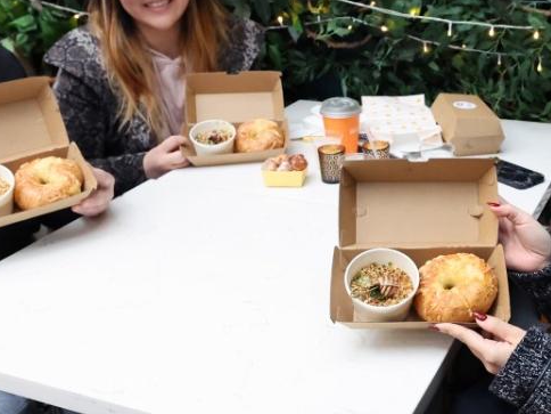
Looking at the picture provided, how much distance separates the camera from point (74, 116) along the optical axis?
2.26 m

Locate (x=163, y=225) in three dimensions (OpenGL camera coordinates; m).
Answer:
(-0.27, -0.04, -1.69)

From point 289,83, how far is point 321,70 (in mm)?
153

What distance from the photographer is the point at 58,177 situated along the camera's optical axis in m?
1.64

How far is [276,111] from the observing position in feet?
6.99

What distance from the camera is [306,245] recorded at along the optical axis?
1537 millimetres

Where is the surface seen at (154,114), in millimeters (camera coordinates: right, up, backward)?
(-392, 301, -2283)

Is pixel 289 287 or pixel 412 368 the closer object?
pixel 412 368

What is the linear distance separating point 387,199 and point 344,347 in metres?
0.36

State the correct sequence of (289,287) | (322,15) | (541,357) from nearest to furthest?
(541,357), (289,287), (322,15)

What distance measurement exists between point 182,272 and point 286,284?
0.23 metres

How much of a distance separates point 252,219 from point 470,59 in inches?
43.0

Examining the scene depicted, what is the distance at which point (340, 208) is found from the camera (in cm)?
136

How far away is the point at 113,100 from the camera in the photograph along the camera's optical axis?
7.50ft

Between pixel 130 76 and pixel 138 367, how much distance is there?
130 cm

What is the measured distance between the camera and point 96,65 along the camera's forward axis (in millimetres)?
2252

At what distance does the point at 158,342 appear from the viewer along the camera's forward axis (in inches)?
49.4

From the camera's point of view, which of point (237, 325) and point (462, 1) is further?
point (462, 1)

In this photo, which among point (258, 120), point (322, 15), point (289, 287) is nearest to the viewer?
point (289, 287)

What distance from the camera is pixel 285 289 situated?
1.38 m

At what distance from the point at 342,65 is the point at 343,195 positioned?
54.0 inches

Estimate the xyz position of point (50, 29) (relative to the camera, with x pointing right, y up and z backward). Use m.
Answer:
(-0.92, 0.73, -2.92)

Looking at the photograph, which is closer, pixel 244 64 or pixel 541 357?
pixel 541 357
